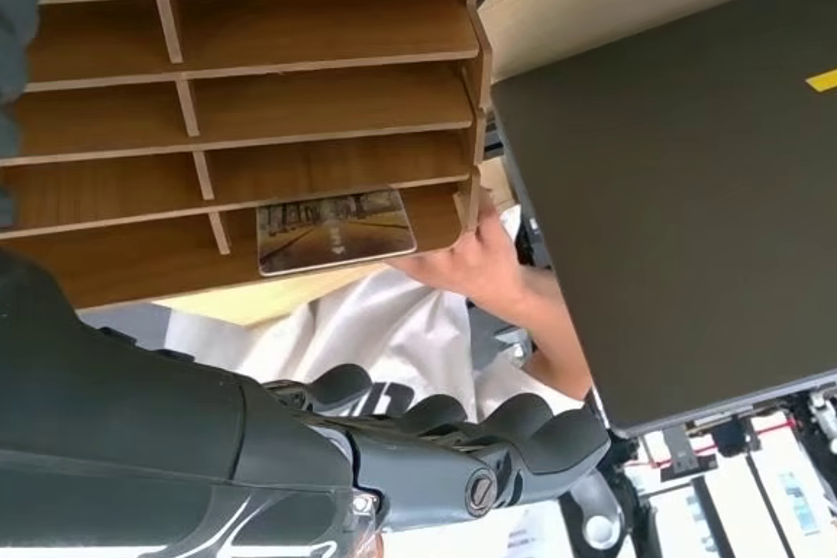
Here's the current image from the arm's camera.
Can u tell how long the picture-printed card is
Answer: 5.6cm.
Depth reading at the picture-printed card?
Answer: 22.7cm.
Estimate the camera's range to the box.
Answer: 20.0cm.
